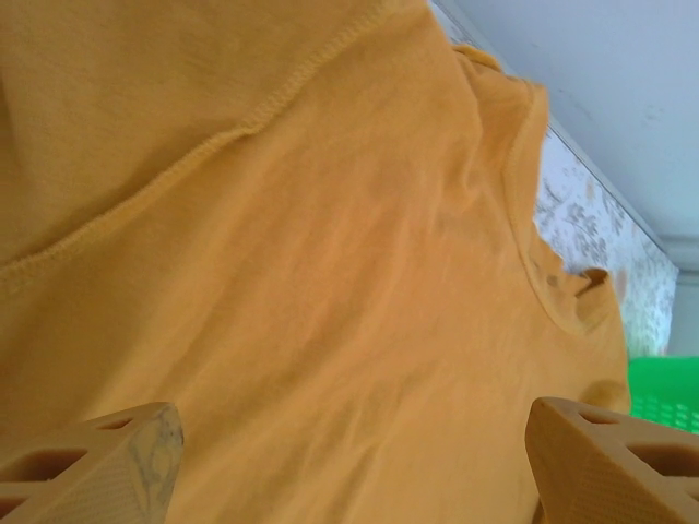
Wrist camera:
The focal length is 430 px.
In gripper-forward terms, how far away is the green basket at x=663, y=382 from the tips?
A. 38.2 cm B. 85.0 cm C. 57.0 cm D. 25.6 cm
D. 25.6 cm
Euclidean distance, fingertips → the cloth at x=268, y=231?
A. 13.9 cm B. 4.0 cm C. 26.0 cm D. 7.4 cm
D. 7.4 cm
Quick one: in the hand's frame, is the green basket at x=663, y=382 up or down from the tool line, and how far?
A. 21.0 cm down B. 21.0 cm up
A. 21.0 cm down
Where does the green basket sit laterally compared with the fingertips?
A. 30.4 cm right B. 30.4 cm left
A. 30.4 cm right
